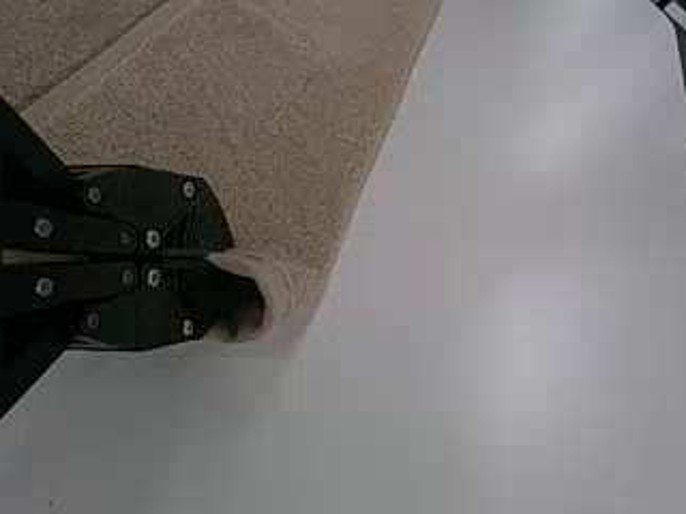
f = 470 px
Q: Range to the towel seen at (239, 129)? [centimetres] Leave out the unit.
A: 25.4
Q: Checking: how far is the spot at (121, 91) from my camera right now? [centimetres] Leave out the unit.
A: 23.6
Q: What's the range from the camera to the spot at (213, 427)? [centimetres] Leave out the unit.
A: 18.8
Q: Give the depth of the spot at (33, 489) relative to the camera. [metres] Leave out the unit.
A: 0.158
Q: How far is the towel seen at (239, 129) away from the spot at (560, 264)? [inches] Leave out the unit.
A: 9.4
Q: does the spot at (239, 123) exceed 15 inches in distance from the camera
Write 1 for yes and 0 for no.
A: 0
